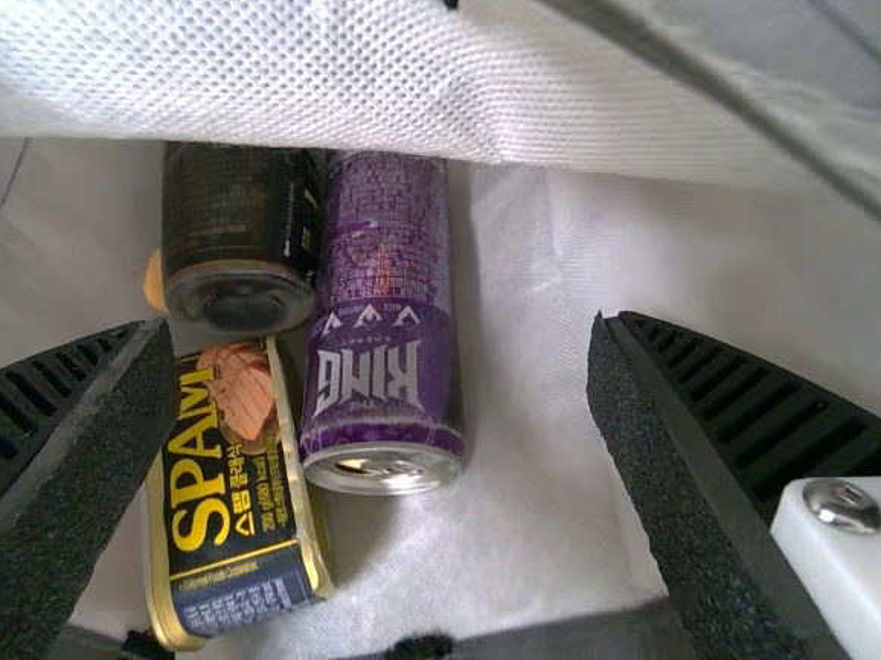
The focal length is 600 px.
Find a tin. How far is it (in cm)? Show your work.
Pixel: (233, 534)
Endpoints: (194, 354), (246, 625)
Size in pixels = √((246 − 194)² + (625 − 354)²) = 276 px
True size ≈ 9.1 cm
Distance from the camera = focal length × true size / size in pixels = 600 × 9.1 / 276 = 19.8 cm
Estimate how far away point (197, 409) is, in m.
0.20
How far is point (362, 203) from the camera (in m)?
0.23
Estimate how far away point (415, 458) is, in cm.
19.7
